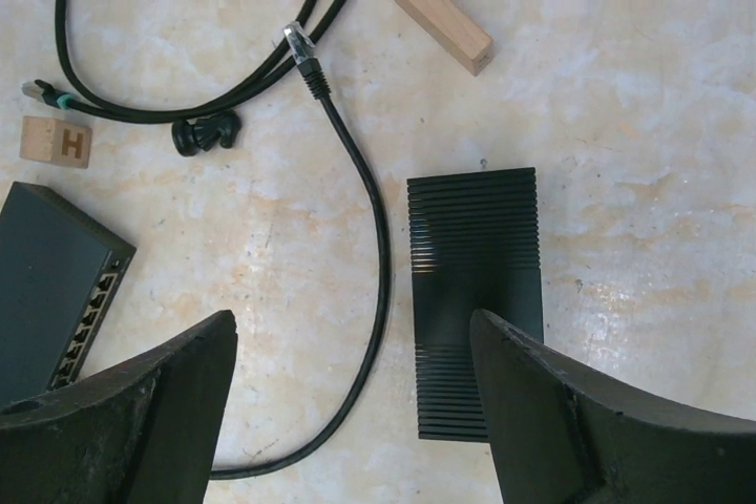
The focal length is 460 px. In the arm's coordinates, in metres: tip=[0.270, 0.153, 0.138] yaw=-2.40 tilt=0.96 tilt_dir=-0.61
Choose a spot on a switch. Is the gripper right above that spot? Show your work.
Switch: at (25, 285)
Going straight down, the gripper lands at: (410, 303)
Error right in the image ~ -0.278 m
Error up in the image ~ 0.008 m
Image right, in the arm's axes = (cos(yaw), sin(yaw)) = (cos(-2.40), sin(-2.40)) = (-0.737, -0.675)
Image up, in the arm's axes = (-sin(yaw), cos(yaw)) = (0.675, -0.737)
Move = error right * image right + error up * image up = -0.278 * (-0.737, -0.675) + 0.008 * (0.675, -0.737) = (0.210, 0.182) m
New position = tip + move = (0.270, 0.153) + (0.210, 0.182) = (0.480, 0.335) m
Distance to move = sqrt(0.210**2 + 0.182**2) = 0.278 m
Lined up (within 0.02 m)? 0.278 >= 0.02, so no
